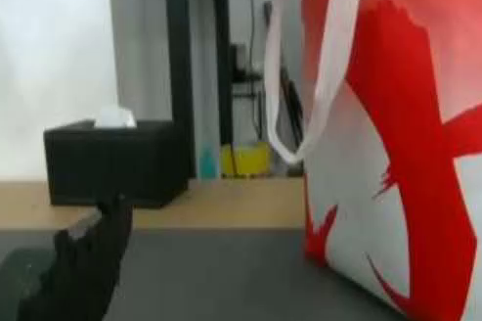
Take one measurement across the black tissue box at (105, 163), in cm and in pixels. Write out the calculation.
True size ≈ 22.8 cm
Edge pixels: (47, 163), (188, 165)
Apparent size = √((188 − 47)² + (165 − 163)²) = 141 px
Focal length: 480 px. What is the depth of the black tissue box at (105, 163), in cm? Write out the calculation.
Depth = focal length × true size / apparent size = 480 × 22.8 / 141 = 77.6 cm
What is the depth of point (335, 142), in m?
0.427
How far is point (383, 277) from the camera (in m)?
0.422
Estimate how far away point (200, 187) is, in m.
0.864
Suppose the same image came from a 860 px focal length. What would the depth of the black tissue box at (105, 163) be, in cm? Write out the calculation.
Depth = focal length × true size / apparent size = 860 × 22.8 / 141 = 139.1 cm
